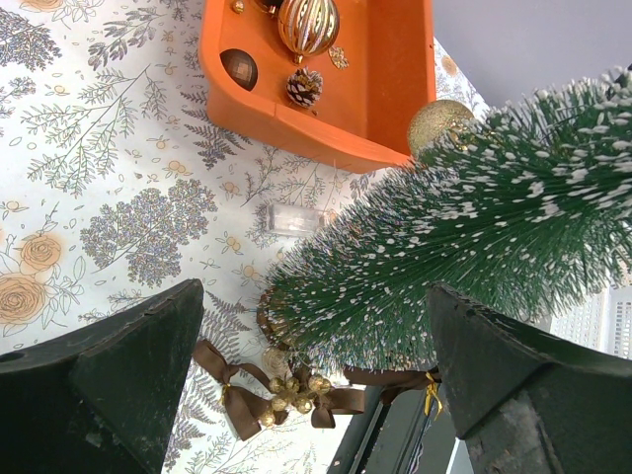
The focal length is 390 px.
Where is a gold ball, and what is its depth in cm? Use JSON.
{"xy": [439, 116], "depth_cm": 20.8}
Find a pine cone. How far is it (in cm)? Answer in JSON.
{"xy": [303, 83], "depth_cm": 45.1}
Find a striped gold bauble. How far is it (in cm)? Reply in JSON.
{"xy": [308, 22], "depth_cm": 44.7}
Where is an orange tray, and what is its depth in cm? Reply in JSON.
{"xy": [367, 106], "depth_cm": 54.8}
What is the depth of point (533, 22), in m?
0.65
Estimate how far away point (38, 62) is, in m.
0.35
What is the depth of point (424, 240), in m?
0.16
